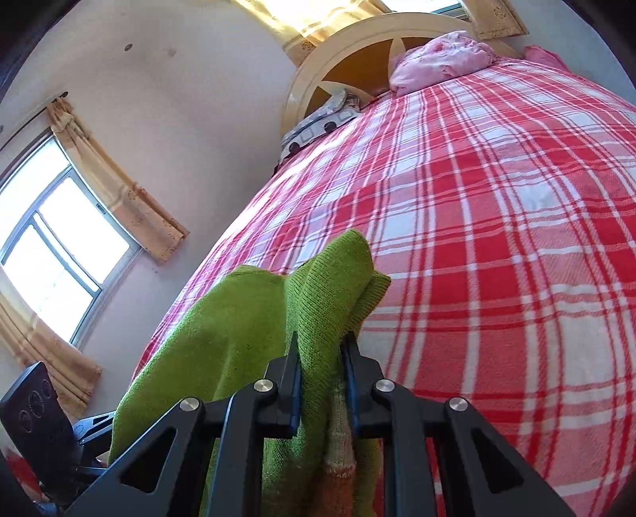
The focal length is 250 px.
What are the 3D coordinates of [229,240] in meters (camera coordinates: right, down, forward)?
(-0.327, -0.122, 0.838)

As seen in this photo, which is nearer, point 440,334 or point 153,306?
point 440,334

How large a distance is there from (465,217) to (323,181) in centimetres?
43.3

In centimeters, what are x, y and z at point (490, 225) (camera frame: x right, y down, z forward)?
(16.0, -4.6, 18.6)

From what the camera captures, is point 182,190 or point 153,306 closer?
point 153,306

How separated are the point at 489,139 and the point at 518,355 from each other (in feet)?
1.040

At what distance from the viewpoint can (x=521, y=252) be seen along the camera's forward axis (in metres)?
0.147

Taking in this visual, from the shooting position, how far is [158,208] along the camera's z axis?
4.478 ft

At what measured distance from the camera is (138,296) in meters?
1.324

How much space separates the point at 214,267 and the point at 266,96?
61.58 inches

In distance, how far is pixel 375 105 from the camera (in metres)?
1.082

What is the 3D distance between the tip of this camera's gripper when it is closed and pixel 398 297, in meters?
0.104

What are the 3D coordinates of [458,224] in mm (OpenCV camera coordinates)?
(138, -49, 214)

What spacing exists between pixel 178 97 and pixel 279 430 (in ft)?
8.859

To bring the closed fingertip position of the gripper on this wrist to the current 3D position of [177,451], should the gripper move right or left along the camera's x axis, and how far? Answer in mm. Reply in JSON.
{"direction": "left", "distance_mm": 39}

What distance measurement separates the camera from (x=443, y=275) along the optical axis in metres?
0.189

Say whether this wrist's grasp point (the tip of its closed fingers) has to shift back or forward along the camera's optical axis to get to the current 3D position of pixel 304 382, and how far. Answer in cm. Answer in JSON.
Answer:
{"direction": "back", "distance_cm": 3.9}

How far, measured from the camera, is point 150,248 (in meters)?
1.347

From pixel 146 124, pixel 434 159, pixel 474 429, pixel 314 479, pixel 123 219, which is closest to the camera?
pixel 474 429

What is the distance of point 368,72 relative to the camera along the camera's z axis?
1.115m

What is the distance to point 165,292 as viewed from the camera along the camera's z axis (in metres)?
1.471

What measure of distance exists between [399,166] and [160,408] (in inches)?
17.72

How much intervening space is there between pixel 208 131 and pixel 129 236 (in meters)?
1.220

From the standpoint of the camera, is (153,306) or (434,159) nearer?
(434,159)

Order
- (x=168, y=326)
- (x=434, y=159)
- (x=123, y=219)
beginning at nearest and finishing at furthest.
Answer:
1. (x=434, y=159)
2. (x=168, y=326)
3. (x=123, y=219)

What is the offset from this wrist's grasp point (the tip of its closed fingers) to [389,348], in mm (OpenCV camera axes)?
(52, 20, 47)

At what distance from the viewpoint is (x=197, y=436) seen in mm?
54
